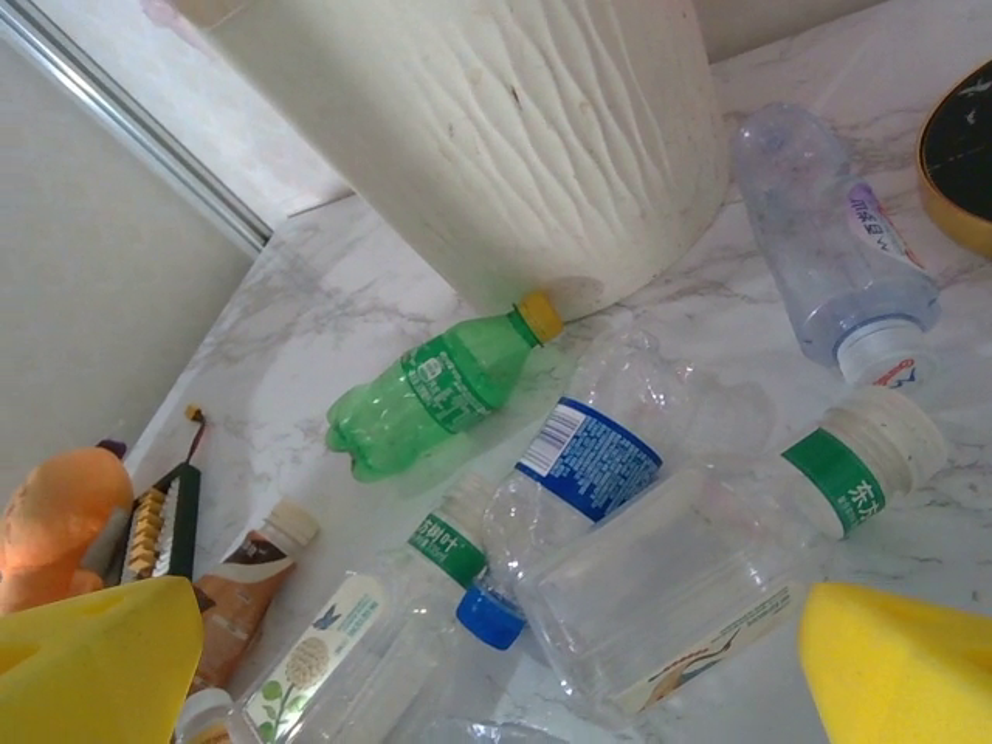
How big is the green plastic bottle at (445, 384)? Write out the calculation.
Physical span ~ 15.3 cm
Opposite edges: (342, 451), (556, 313)
Span in pixels = sqrt((556 - 342)**2 + (451 - 313)**2) = 255 px
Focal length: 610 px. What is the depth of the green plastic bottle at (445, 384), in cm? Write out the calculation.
Depth = focal length * physical span / span in pixels = 610 * 15.3 / 255 = 36.6 cm
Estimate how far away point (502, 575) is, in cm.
27.0
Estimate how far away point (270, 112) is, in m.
0.686
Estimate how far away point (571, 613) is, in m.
0.214
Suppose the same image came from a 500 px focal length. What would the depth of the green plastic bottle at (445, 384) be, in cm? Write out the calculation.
Depth = focal length * physical span / span in pixels = 500 * 15.3 / 255 = 30.0 cm
